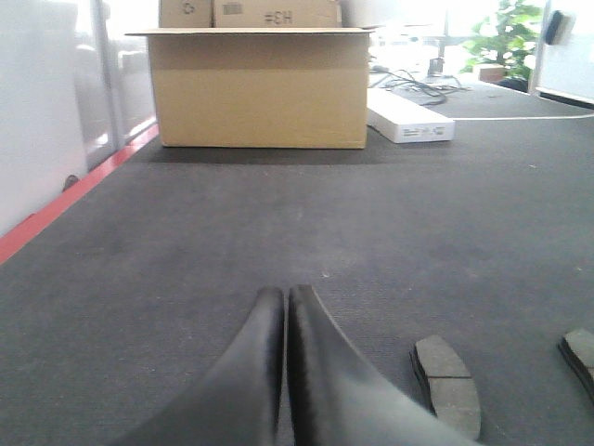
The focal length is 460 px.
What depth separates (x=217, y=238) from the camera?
596 mm

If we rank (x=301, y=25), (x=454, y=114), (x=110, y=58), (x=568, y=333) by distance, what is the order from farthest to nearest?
(x=454, y=114), (x=110, y=58), (x=301, y=25), (x=568, y=333)

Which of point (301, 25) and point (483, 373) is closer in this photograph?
point (483, 373)

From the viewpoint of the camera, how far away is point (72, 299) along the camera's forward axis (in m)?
0.467

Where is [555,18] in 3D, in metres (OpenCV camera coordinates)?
(0.937, -0.638, 1.588)

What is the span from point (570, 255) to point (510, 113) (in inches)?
38.82

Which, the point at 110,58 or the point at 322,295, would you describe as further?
the point at 110,58

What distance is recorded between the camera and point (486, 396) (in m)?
0.339

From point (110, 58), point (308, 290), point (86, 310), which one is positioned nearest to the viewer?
point (308, 290)

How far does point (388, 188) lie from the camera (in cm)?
77.1

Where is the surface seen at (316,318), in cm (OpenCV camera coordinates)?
(0.7, 2.6, 10.2)

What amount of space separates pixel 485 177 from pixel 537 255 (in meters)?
0.302

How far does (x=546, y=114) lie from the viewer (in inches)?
53.76

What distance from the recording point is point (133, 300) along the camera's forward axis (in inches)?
18.24

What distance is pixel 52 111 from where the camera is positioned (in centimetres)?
79.1

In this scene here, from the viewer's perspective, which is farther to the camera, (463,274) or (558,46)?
(558,46)

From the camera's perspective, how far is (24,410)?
13.17 inches

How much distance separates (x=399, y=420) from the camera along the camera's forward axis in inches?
2.61

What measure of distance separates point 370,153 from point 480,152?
0.230 metres

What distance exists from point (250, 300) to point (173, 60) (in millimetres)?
659

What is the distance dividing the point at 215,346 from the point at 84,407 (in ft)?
0.353

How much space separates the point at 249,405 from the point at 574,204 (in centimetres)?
76.6

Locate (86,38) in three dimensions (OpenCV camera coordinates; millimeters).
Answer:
(-402, -335, 943)
